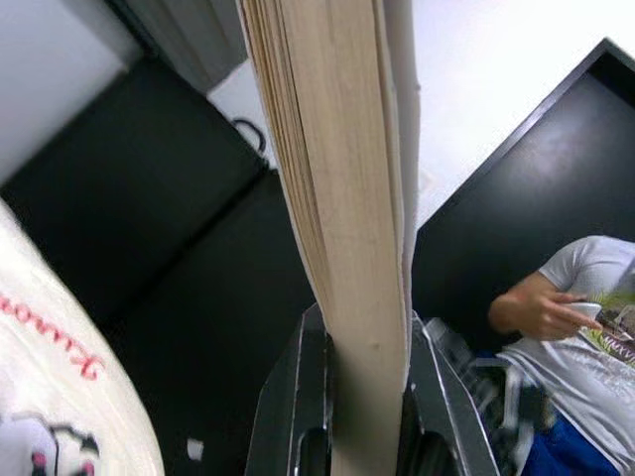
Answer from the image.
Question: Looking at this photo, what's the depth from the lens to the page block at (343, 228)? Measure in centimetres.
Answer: Approximately 6.9 cm.

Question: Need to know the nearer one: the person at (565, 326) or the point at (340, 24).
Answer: The point at (340, 24).

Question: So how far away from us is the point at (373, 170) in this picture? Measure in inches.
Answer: Approximately 2.5 in.

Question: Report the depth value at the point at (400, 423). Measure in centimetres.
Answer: Approximately 7.4 cm.

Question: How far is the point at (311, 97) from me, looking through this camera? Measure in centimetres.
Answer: Approximately 6.6 cm.

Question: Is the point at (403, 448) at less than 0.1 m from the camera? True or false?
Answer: True.

